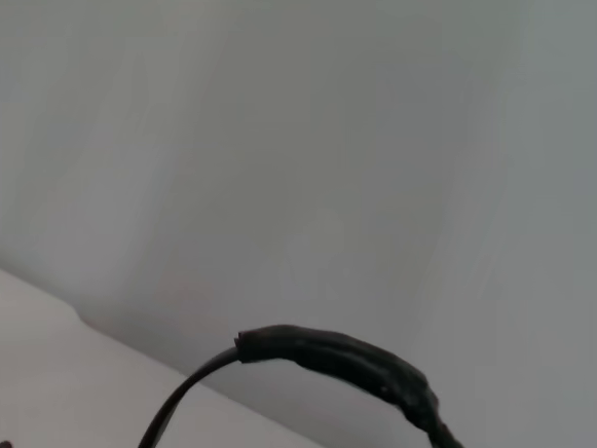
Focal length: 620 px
[request] How far away from the viewer does point [337, 103] sit? Give it in cm. No need to be exact.
[reply] 49
[request] Looking at this photo, what's the depth of point [571, 419]? Give it in cm. No need to be exact.
[reply] 43
[request] How far is point [571, 419] located from point [124, 228]? Give it in cm. No need to be exact.
[reply] 40
[request] Which has the larger distance to the camera, point [420, 128] or point [124, 228]?
[reply] point [124, 228]
[request] Now determine: point [201, 50] or point [497, 275], which is farther from the camera?
[reply] point [201, 50]
[request] Compute the depth of point [296, 259] in camera coordinates. Give it in cm. No need to be exact.
[reply] 51
